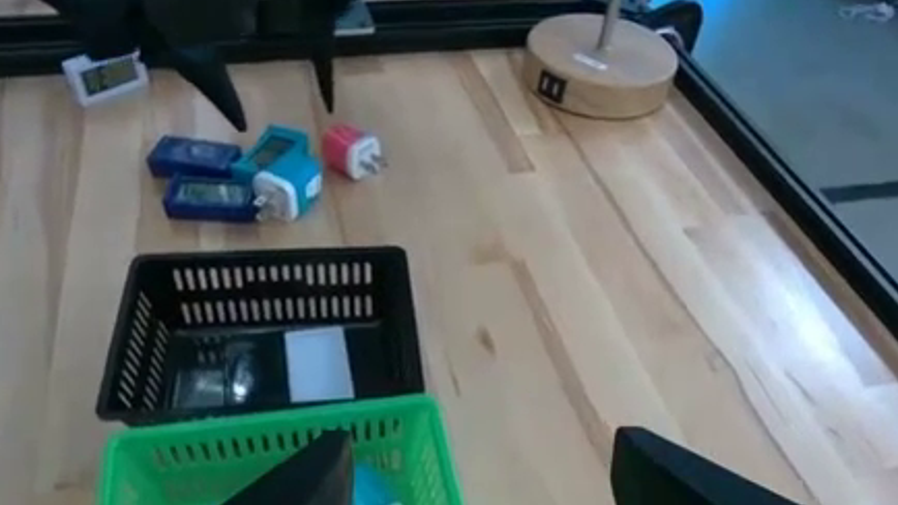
1. Which direction in the image should the green tray near (178, 466) move to be in line with the gripper? Say right or left.
right
2. in the picture, is the green tray near (178, 466) down or up relative to the red-and-white plug-in charger block near (352, 150)?
down
3. If the robot picked up the red-and-white plug-in charger block near (352, 150), which horizontal direction would it need to carry it to reach the green tray near (178, 466)?
left
